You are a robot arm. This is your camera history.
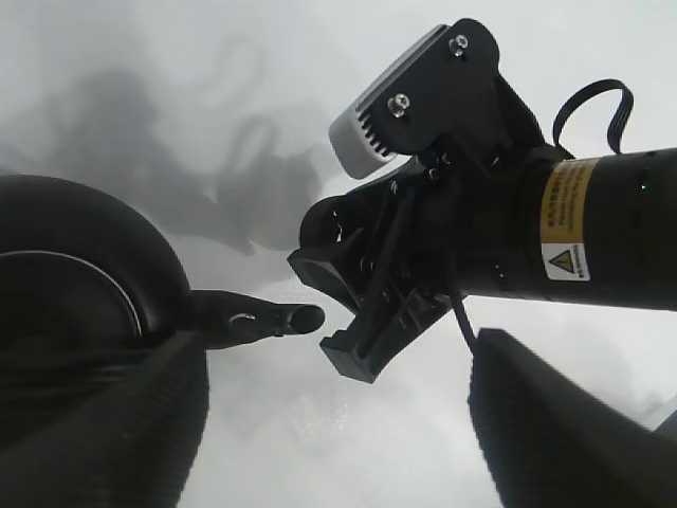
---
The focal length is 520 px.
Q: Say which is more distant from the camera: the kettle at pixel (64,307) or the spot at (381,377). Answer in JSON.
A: {"estimate": "spot at (381,377)"}
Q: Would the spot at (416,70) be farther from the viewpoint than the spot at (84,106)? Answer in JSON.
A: {"estimate": false}
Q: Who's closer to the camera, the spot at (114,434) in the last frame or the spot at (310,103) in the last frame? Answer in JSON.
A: {"estimate": "spot at (114,434) in the last frame"}
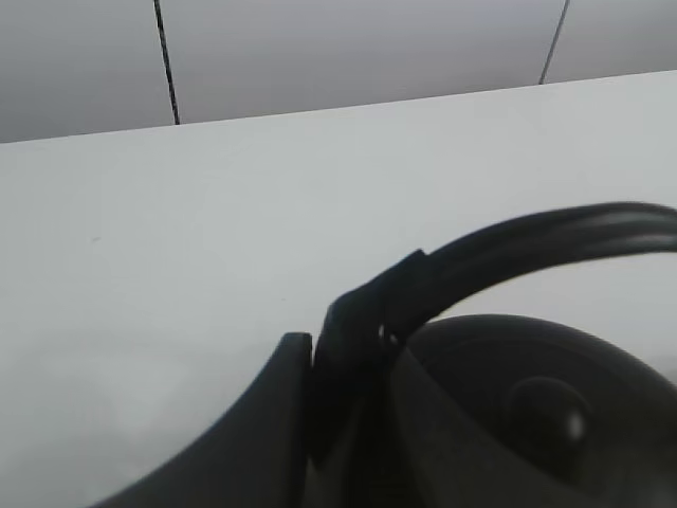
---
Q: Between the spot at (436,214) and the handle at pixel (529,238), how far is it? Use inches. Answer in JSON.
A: {"estimate_in": 10.3}
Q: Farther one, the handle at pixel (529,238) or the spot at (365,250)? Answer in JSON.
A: {"estimate": "spot at (365,250)"}
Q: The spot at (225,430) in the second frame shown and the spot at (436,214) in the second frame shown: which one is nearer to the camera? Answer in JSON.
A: {"estimate": "spot at (225,430) in the second frame shown"}
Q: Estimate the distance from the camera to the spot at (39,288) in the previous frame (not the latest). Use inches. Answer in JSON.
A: {"estimate_in": 7.6}
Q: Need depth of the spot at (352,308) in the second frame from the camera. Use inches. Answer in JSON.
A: {"estimate_in": 3.9}
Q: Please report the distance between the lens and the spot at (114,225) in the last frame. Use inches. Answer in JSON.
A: {"estimate_in": 13.3}
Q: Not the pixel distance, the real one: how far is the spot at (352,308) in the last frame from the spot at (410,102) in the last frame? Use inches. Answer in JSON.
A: {"estimate_in": 15.7}
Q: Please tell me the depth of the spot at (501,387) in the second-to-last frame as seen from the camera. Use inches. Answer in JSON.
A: {"estimate_in": 4.1}
